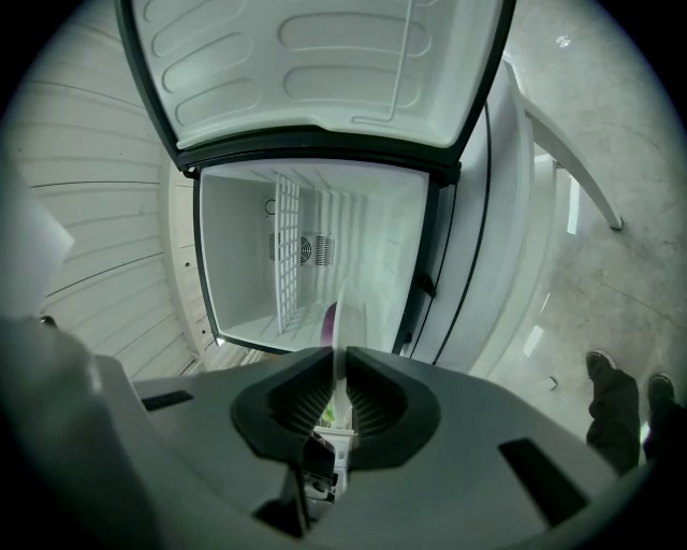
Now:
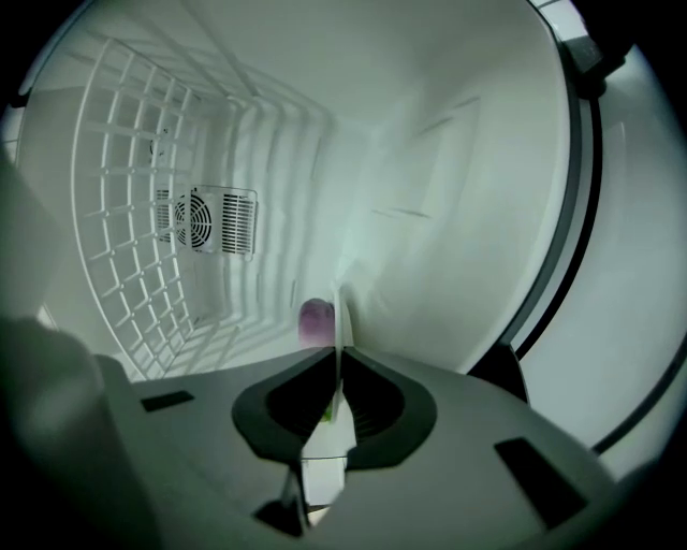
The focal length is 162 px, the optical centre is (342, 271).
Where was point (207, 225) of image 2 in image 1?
[309, 251]
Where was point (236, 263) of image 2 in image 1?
[322, 271]
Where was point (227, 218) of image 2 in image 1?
[318, 248]
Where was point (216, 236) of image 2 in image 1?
[312, 257]
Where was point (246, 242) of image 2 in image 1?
[328, 259]
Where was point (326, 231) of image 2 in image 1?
[368, 251]
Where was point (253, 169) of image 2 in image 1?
[331, 224]
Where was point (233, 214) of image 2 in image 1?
[321, 245]
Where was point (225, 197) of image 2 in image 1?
[317, 237]
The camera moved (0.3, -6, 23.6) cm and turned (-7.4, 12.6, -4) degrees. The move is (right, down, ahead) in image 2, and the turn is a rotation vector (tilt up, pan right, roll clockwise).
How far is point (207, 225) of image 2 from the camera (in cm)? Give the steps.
Same point in image 1: (309, 251)
Lens distortion: too large to triangulate
Estimated depth ~ 19.2 cm
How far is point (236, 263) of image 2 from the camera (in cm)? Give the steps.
Same point in image 1: (322, 271)
Lens distortion: too large to triangulate
Estimated depth ~ 23.2 cm
